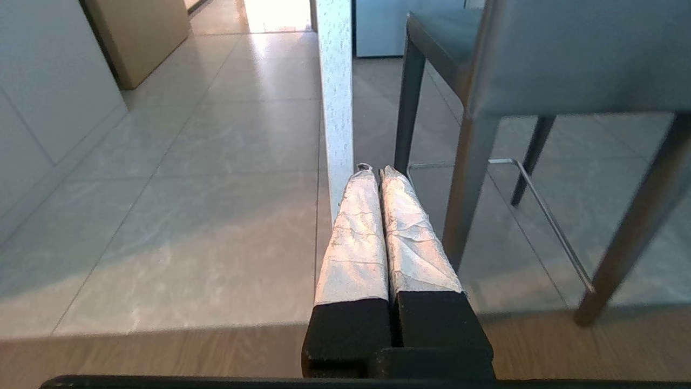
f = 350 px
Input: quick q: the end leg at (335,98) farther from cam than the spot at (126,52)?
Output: Nope.
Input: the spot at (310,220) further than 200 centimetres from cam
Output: Nope.
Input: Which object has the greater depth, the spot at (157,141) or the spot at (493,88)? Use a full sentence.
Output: As for the spot at (157,141) and the spot at (493,88), the farther away is the spot at (157,141).
